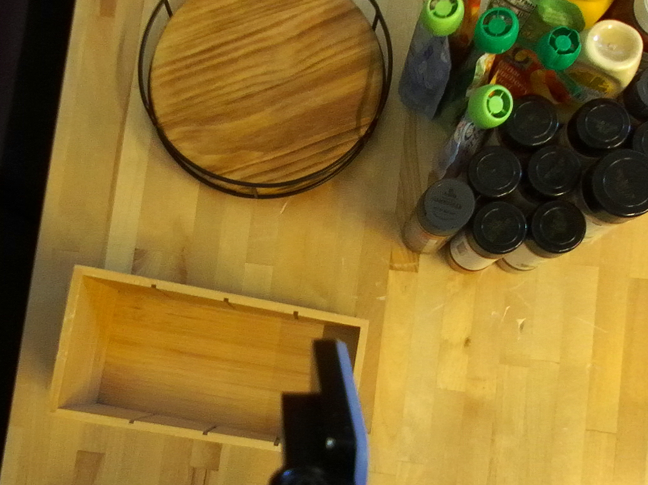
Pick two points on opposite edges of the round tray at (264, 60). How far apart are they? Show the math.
Actual size: about 24.7 cm
Opposite edges: (138, 82), (390, 82)
Size in the image = 390 - 138 = 252 px
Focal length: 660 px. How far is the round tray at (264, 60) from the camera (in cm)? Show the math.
Depth = focal length * actual size / size in the image = 660 * 24.7 / 252 = 64.7 cm
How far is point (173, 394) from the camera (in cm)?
63.6
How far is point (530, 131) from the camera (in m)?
0.54
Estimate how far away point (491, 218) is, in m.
0.53
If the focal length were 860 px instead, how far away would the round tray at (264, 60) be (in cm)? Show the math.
Depth = focal length * actual size / size in the image = 860 * 24.7 / 252 = 84.3 cm
